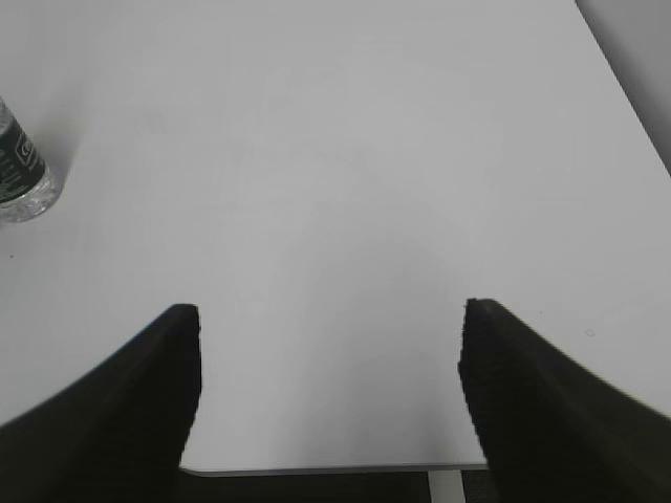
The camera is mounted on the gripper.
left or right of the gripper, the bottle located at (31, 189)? Left
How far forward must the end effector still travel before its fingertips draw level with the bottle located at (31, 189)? Approx. 28.0 centimeters
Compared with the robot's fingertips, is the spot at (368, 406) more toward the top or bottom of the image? Bottom
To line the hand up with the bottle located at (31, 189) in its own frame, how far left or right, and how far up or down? 22.4 centimeters to the left, 6.0 centimeters down
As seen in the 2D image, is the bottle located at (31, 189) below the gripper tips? No
